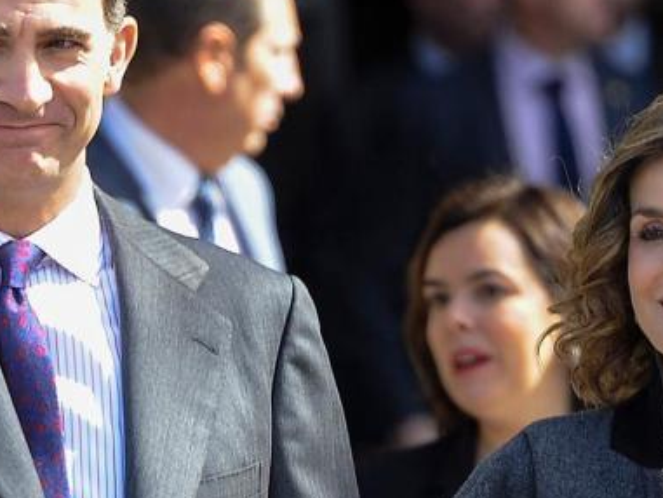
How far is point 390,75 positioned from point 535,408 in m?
5.18

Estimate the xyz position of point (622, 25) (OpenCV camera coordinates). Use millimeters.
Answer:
(899, -692, 16791)

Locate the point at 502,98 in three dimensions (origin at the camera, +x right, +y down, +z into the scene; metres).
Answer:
(0.45, -0.40, 14.44)

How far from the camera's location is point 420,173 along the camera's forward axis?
14.1 m

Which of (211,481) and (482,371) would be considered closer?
(211,481)

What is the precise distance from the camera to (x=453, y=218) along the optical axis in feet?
33.2

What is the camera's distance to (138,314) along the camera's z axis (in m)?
6.81

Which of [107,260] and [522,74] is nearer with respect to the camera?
[107,260]

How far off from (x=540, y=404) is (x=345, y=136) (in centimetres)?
455

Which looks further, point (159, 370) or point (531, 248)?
point (531, 248)

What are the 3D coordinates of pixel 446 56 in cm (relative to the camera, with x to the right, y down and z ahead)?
(35, -59, 1666)

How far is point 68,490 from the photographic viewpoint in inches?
259

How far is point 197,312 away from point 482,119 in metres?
7.42

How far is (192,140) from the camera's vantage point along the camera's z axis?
38.0 feet

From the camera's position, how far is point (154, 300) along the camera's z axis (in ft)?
22.5

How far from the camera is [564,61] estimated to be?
48.5 feet

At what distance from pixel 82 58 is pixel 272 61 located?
496 cm

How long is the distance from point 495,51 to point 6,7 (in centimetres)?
817

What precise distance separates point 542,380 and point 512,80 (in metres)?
4.87

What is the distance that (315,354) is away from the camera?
709 centimetres

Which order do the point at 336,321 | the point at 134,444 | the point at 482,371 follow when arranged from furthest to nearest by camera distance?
the point at 336,321
the point at 482,371
the point at 134,444

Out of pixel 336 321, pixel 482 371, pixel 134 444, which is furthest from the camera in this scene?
pixel 336 321

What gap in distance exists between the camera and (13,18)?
22.1 ft
